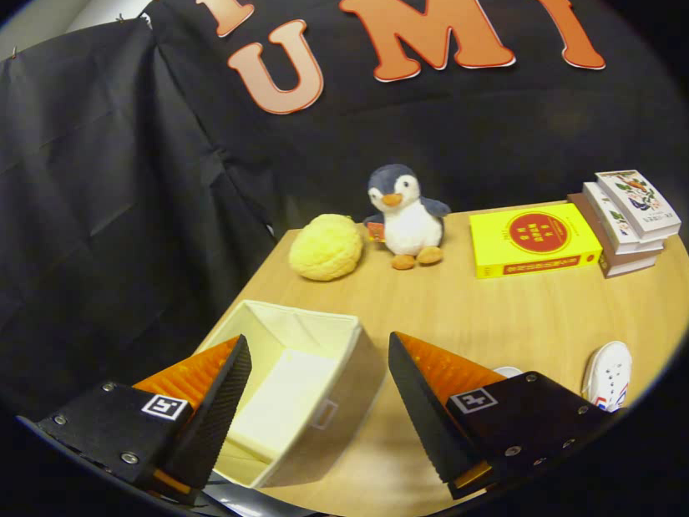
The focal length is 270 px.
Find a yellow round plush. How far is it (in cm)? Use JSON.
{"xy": [326, 246], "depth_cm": 53.6}
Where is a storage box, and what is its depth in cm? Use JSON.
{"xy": [316, 377], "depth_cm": 36.0}
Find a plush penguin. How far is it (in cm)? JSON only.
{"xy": [412, 215], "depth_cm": 49.8}
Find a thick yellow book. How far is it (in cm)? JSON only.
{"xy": [530, 240], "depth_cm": 39.9}
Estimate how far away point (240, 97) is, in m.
0.81
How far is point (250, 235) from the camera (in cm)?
107.7
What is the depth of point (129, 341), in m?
0.69
